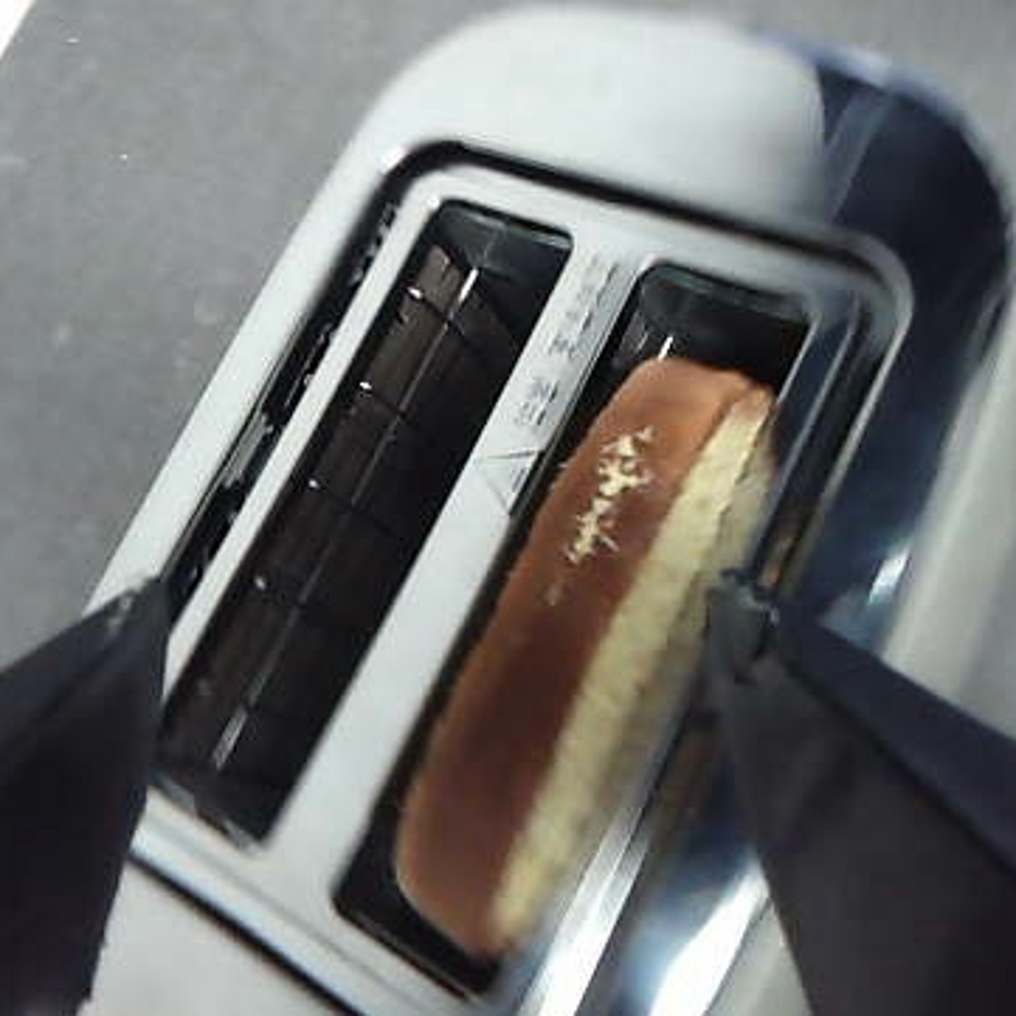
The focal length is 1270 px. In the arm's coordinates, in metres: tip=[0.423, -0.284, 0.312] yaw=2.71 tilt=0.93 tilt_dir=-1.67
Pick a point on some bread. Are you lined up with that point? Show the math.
Bread: pixel (583, 651)
Where the gripper would land if lowered vertically: (705, 791)
Gap right in the image ≈ -0.007 m
Gap up in the image ≈ 0.015 m
Image right, in the arm's axes = (cos(yaw), sin(yaw)) = (cos(2.71), sin(2.71)) = (-0.908, 0.418)
Image up, in the arm's axes = (-sin(yaw), cos(yaw)) = (-0.418, -0.908)
Move = gap right × image right + gap up × image up = -0.007 × (-0.908, 0.418) + 0.015 × (-0.418, -0.908) = (0.000, -0.017) m
New position = tip + move = (0.423, -0.284) + (0.000, -0.017) = (0.423, -0.301) m
Distance to move = √(0.000² + (-0.017)²) = 0.017 m
Lined up (within 0.02 m)? 0.017 < 0.02, so yes
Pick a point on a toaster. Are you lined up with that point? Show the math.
Toaster: pixel (583, 189)
Where the gripper would land if lowered vertically: (705, 791)
Gap right in the image ≈ -0.010 m
Gap up in the image ≈ 0.125 m
Image right, in the arm's axes = (cos(yaw), sin(yaw)) = (cos(2.71), sin(2.71)) = (-0.908, 0.418)
Image up, in the arm's axes = (-sin(yaw), cos(yaw)) = (-0.418, -0.908)
Move = gap right × image right + gap up × image up = -0.010 × (-0.908, 0.418) + 0.125 × (-0.418, -0.908) = (-0.043, -0.118) m
New position = tip + move = (0.423, -0.284) + (-0.043, -0.118) = (0.380, -0.402) m
Distance to move = √((-0.043)² + (-0.118)²) = 0.126 m
Lined up (within 0.02 m)? 0.126 ≥ 0.02, so no
